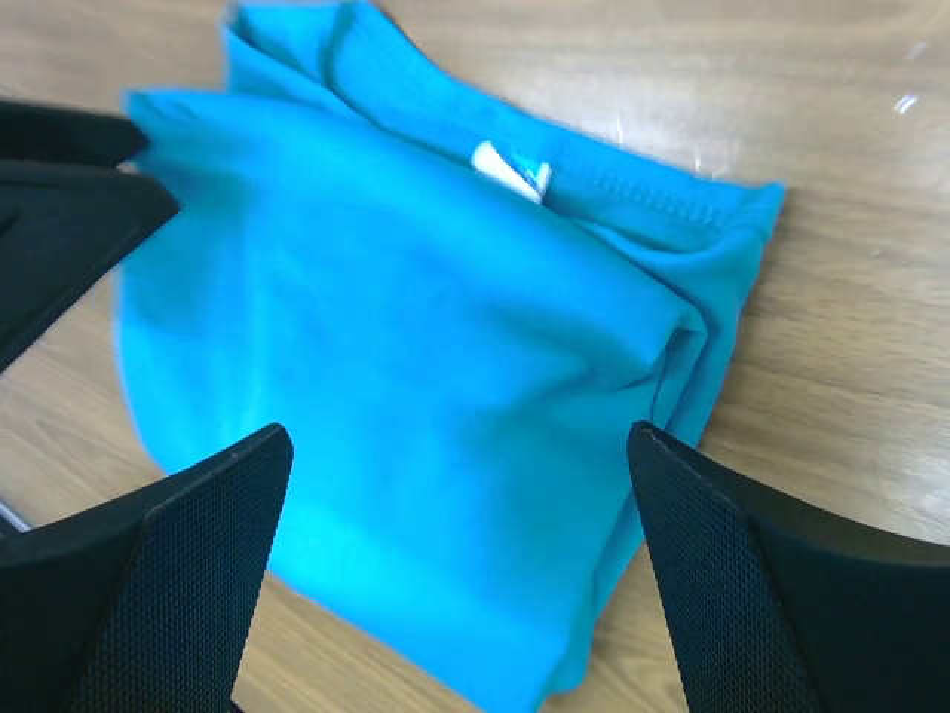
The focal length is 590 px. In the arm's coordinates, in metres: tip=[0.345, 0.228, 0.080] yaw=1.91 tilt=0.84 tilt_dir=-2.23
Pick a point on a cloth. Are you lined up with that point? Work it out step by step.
Cloth: pixel (456, 342)
Going straight down, the gripper lands at: (513, 407)
Gap right in the image: about -0.020 m
Gap up in the image: about 0.018 m
Image right, in the arm's axes = (cos(yaw), sin(yaw)) = (cos(1.91), sin(1.91)) = (-0.333, 0.943)
Image up, in the arm's axes = (-sin(yaw), cos(yaw)) = (-0.943, -0.333)
Move = gap right * image right + gap up * image up = -0.020 * (-0.333, 0.943) + 0.018 * (-0.943, -0.333) = (-0.010, -0.025) m
Target = tip + move = (0.345, 0.228) + (-0.010, -0.025) = (0.335, 0.203) m
Distance to move = sqrt((-0.010)^2 + (-0.025)^2) = 0.027 m
Lined up (within 0.02 m)? 0.027 >= 0.02, so no
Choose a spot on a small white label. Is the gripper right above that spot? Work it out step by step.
Small white label: pixel (526, 177)
Going straight down, the gripper lands at: (513, 407)
Gap right in the image: about -0.004 m
Gap up in the image: about 0.068 m
Image right, in the arm's axes = (cos(yaw), sin(yaw)) = (cos(1.91), sin(1.91)) = (-0.333, 0.943)
Image up, in the arm's axes = (-sin(yaw), cos(yaw)) = (-0.943, -0.333)
Move = gap right * image right + gap up * image up = -0.004 * (-0.333, 0.943) + 0.068 * (-0.943, -0.333) = (-0.063, -0.026) m
Target = tip + move = (0.345, 0.228) + (-0.063, -0.026) = (0.282, 0.202) m
Distance to move = sqrt((-0.063)^2 + (-0.026)^2) = 0.068 m
Lined up (within 0.02 m)? 0.068 >= 0.02, so no
